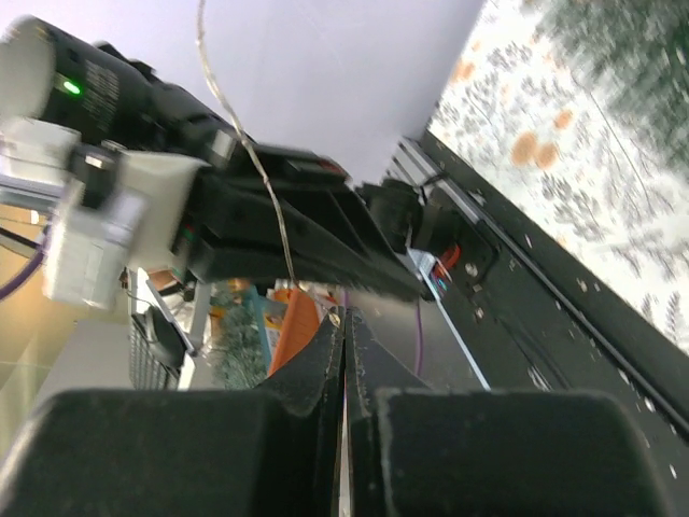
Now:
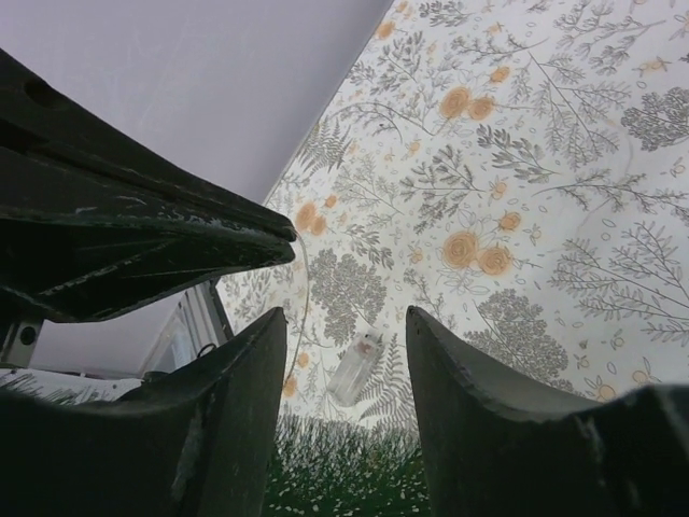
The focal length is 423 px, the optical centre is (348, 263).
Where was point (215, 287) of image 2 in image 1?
[428, 128]
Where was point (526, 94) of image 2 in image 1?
out of view
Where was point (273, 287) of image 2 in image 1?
[505, 80]
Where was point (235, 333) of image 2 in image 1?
[460, 154]
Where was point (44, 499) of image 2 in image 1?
on the gripper
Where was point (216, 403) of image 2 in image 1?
on the gripper
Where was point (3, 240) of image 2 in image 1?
moved
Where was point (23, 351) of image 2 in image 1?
moved
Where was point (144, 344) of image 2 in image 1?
hidden
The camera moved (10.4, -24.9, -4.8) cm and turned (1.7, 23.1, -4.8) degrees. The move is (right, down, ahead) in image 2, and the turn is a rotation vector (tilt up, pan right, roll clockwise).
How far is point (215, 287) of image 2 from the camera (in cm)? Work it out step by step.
Match in image 1: (428, 128)
Lens distortion: small
Corrected for the turn = (428, 128) rotated by (-1.7, -23.1, 4.8) degrees = (266, 142)
Parallax in y = 142 − 287 = -145 px
Pixels from centre = 142 − 263 = -121 px
Depth = (focal length × move down − pixels from centre × move ahead) ÷ parallax = (423 × (-24.9) − (-121) × (-4.8)) ÷ (-145) = (-10532.7 − 580.8) ÷ (-145) = -11113.5 ÷ (-145) = 76.6 cm
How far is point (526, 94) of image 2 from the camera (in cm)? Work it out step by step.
Match in image 1: out of view, so can't triangulate
Depth ≈ 41.9 cm
